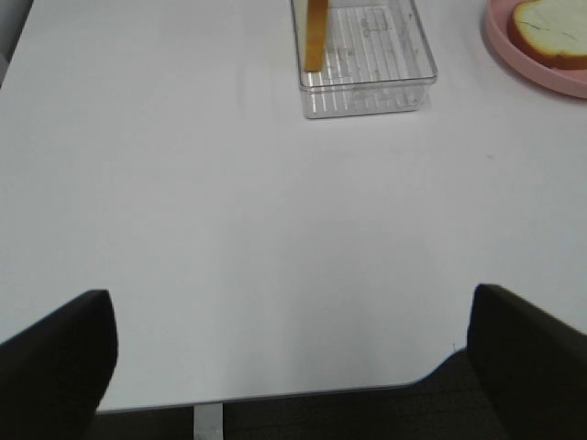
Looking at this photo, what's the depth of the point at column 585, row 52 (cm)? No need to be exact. 47 cm
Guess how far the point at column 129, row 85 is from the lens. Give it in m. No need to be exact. 0.50 m
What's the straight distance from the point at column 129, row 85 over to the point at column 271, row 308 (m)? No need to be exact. 0.30 m
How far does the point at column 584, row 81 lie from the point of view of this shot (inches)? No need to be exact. 19 in
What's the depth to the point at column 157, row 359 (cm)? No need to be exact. 35 cm
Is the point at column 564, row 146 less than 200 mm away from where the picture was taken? No
